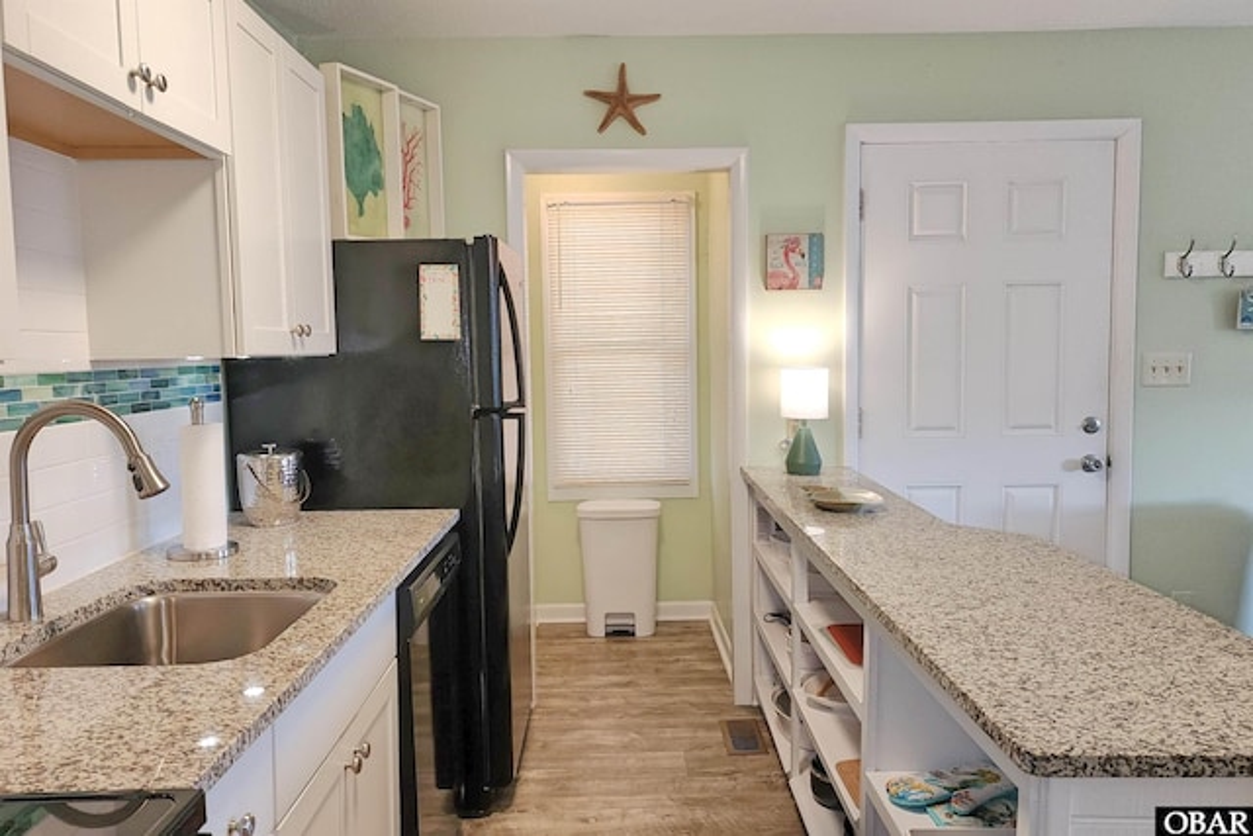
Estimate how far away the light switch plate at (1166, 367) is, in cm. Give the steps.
Edge pixels: (1141, 369), (1191, 369)
Actual size ≈ 18.5 cm
Size in pixels = 1191 - 1141 = 50 px
Focal length ≈ 810 px
Depth = focal length × actual size / size in pixels = 810 × 18.5 / 50 = 299.7 cm
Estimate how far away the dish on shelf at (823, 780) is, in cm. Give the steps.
Edge pixels: (814, 754), (838, 812)
Actual size ≈ 16.2 cm
Size in pixels = √((838 - 814)² + (812 - 754)²) = 63 px
Depth = focal length × actual size / size in pixels = 810 × 16.2 / 63 = 208.3 cm
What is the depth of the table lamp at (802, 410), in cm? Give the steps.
Edge pixels: (805, 367), (805, 476)
Actual size ≈ 38.3 cm
Size in pixels = 476 - 367 = 109 px
Depth = focal length × actual size / size in pixels = 810 × 38.3 / 109 = 284.6 cm
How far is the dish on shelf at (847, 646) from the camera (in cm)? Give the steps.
Edge pixels: (855, 623), (855, 665)
Actual size ≈ 9.8 cm
Size in pixels = 665 - 623 = 42 px
Depth = focal length × actual size / size in pixels = 810 × 9.8 / 42 = 189.0 cm
